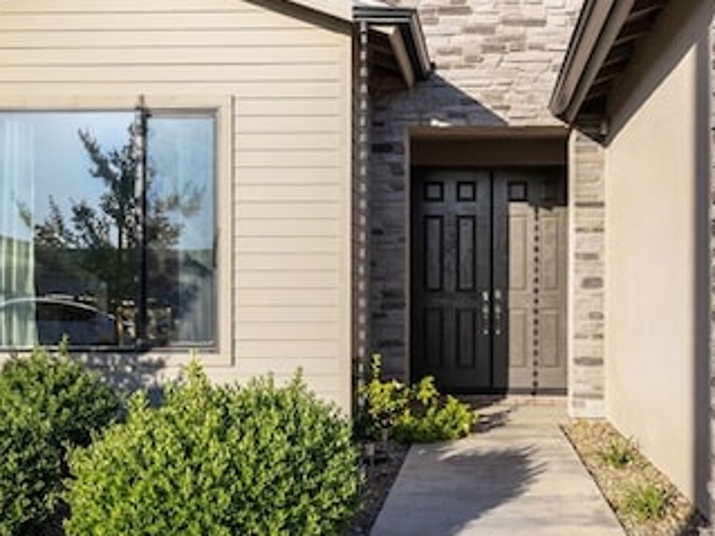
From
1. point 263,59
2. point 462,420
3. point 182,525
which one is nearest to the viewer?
point 182,525

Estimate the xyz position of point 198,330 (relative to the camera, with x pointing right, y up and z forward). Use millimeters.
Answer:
(-1120, -452, 6406)

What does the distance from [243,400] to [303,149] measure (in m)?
2.72

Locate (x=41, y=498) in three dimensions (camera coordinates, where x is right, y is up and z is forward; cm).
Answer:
(-159, -118, 464)

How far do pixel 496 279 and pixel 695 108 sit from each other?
15.8 ft

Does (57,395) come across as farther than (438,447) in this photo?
No

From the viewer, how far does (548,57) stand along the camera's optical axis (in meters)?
8.39

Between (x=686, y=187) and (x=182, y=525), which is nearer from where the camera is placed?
(x=182, y=525)

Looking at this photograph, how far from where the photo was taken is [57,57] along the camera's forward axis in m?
6.58

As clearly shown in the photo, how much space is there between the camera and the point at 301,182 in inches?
250

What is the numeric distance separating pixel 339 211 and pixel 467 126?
8.64ft

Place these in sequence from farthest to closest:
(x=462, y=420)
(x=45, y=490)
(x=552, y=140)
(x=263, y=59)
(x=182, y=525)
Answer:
1. (x=552, y=140)
2. (x=462, y=420)
3. (x=263, y=59)
4. (x=45, y=490)
5. (x=182, y=525)

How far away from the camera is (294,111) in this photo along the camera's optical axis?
6.36 metres

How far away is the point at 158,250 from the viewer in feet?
21.1

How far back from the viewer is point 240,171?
6.37 meters

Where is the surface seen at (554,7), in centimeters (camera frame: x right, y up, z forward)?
(193, 254, 845)

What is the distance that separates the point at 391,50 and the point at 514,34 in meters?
1.91

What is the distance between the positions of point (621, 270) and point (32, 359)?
181 inches

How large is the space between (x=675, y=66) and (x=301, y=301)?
2.98 m

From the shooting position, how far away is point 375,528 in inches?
187

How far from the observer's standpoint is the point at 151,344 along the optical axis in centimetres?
641

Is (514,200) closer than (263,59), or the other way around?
(263,59)

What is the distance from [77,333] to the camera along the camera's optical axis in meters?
6.48
